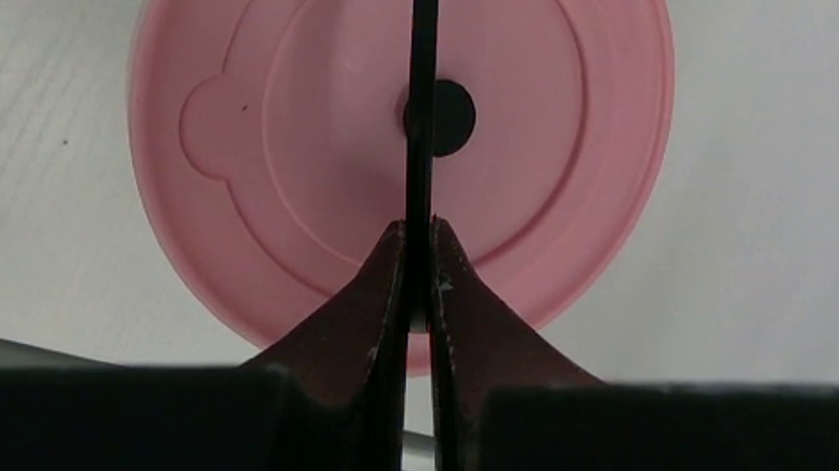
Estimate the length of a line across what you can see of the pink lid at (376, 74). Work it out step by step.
Actual span: about 11.8 cm
Edge pixels: (131, 92), (672, 53)
Span in pixels = sqrt((672 - 131)^2 + (92 - 53)^2) = 542 px
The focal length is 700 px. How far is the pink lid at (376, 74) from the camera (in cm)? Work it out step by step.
Depth = focal length * actual span / span in pixels = 700 * 11.8 / 542 = 15.2 cm
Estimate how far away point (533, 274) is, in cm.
17.4
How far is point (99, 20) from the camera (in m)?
0.20
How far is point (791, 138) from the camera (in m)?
0.30
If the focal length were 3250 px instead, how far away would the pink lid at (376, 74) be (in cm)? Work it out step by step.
Depth = focal length * actual span / span in pixels = 3250 * 11.8 / 542 = 70.8 cm
